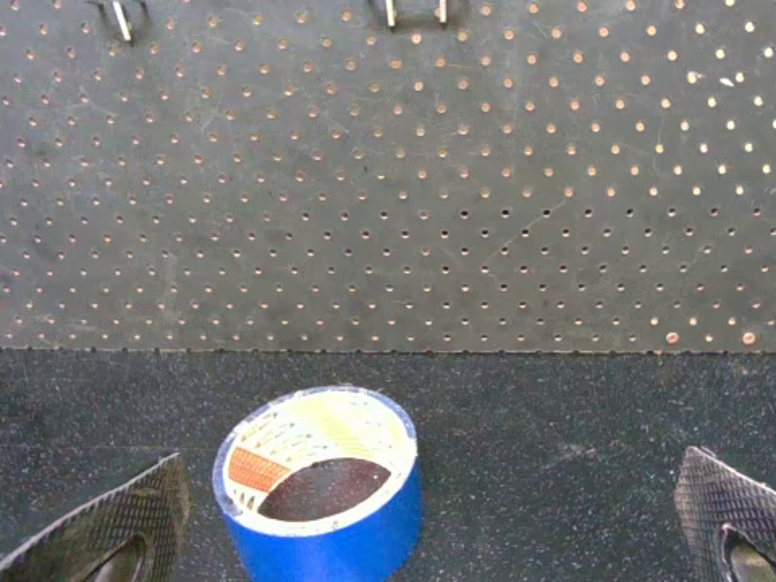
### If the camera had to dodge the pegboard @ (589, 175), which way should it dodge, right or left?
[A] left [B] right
A

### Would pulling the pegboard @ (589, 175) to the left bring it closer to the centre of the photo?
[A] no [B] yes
B

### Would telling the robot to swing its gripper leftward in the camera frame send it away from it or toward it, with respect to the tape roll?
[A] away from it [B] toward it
B

